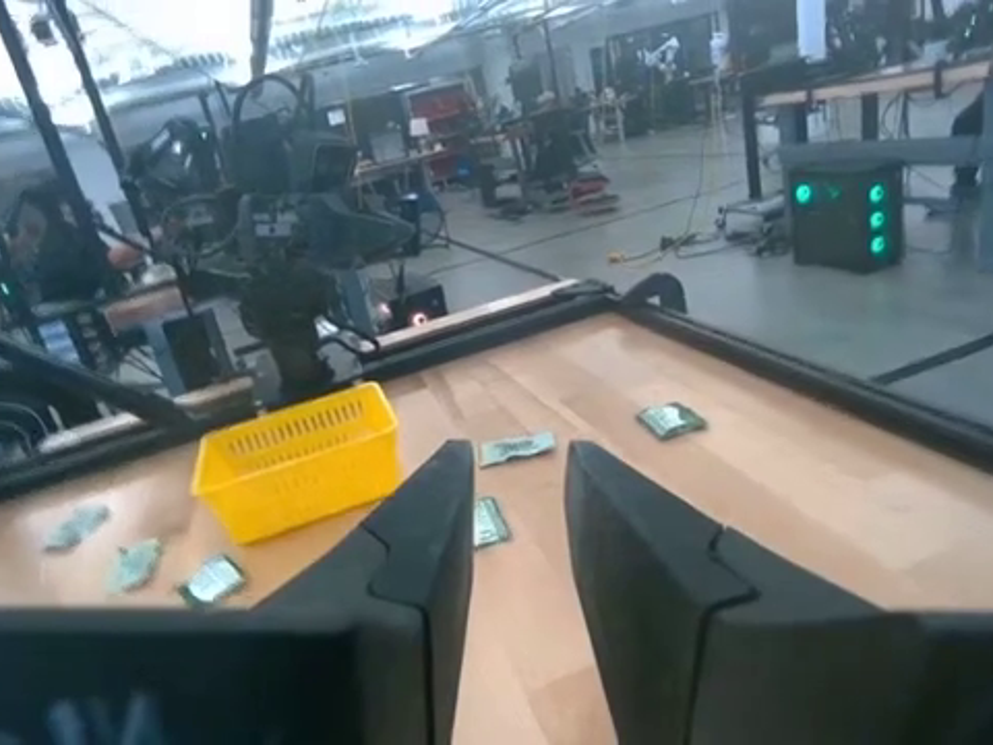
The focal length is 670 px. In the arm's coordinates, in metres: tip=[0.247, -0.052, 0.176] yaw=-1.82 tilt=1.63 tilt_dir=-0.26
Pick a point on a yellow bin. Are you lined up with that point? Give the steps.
Yellow bin: at (292, 466)
Spot straight below the gripper: below the picture
Offset right in the picture ≈ -0.161 m
Offset up in the picture ≈ 0.335 m
Picture right, in the arm's axes = (cos(yaw), sin(yaw)) = (cos(-1.82), sin(-1.82)) = (-0.247, -0.969)
Picture up, in the arm's axes = (-sin(yaw), cos(yaw)) = (0.969, -0.247)
Move = offset right * picture right + offset up * picture up = -0.161 * (-0.247, -0.969) + 0.335 * (0.969, -0.247) = (0.364, 0.073) m
Goal = tip + move = (0.247, -0.052) + (0.364, 0.073) = (0.611, 0.021) m
Length of the move = sqrt(0.364^2 + 0.073^2) = 0.371 m
Lined up (within 0.02 m)? 0.371 >= 0.02, so no
